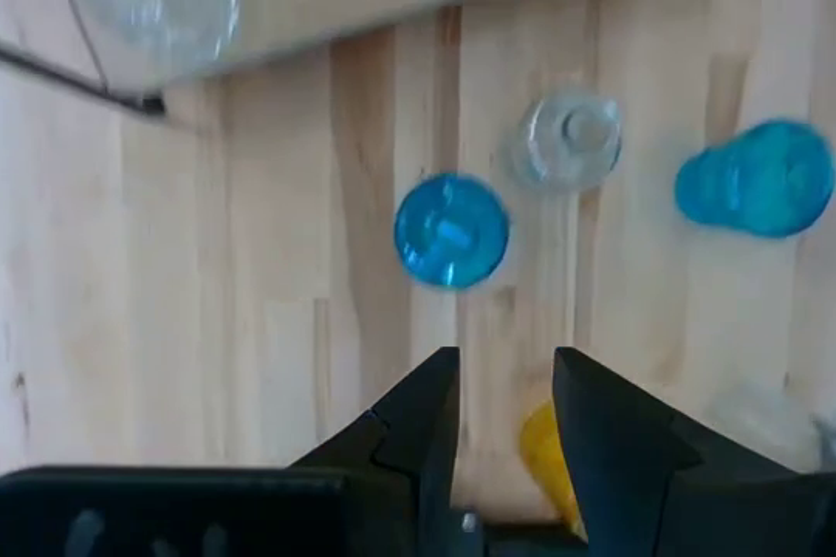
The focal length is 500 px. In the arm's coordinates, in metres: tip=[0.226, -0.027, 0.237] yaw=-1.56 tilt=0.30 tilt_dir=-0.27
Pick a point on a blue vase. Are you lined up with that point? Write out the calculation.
Blue vase: at (451, 231)
Going straight down, the gripper lands at: (453, 288)
Gap right in the picture: about -0.007 m
Gap up in the picture: about 0.037 m
Picture right, in the arm's axes = (cos(yaw), sin(yaw)) = (cos(-1.56), sin(-1.56)) = (0.011, -1.000)
Picture up, in the arm's axes = (-sin(yaw), cos(yaw)) = (1.000, 0.011)
Move = gap right * picture right + gap up * picture up = -0.007 * (0.011, -1.000) + 0.037 * (1.000, 0.011) = (0.037, 0.007) m
Goal = tip + move = (0.226, -0.027) + (0.037, 0.007) = (0.263, -0.020) m
Length of the move = sqrt(0.037^2 + 0.007^2) = 0.038 m
Lined up (within 0.02 m)? 0.038 >= 0.02, so no
